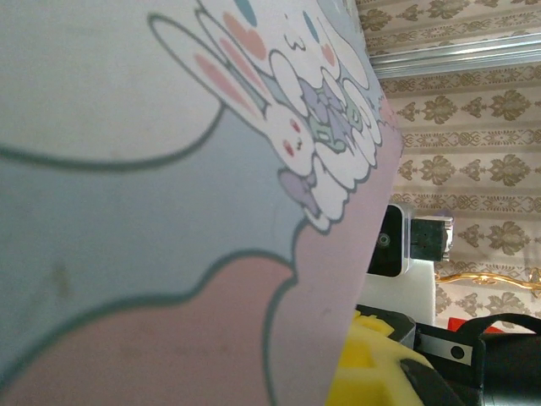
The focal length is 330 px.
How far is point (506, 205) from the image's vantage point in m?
0.668

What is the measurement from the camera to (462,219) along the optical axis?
2.285 ft

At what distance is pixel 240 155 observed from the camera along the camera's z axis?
0.217 ft

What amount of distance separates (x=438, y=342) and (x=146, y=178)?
0.181 metres

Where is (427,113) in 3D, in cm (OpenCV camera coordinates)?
(35.7, -20.8, 75.9)

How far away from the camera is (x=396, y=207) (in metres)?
0.186

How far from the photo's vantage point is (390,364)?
6.3cm

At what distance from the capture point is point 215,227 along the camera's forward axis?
5.7 centimetres

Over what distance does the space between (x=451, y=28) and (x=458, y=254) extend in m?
0.470

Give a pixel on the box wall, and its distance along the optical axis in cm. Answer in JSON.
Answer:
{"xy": [169, 211], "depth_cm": 5.2}

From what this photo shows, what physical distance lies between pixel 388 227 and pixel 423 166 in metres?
0.630

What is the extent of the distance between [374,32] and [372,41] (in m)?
0.030

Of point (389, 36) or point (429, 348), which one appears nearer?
point (429, 348)

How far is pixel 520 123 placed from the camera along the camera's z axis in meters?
0.680

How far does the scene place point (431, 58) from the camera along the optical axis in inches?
29.58

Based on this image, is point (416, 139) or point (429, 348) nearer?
point (429, 348)

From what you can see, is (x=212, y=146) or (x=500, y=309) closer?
(x=212, y=146)

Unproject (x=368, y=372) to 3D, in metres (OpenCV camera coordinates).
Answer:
(0.018, 0.032, 0.061)
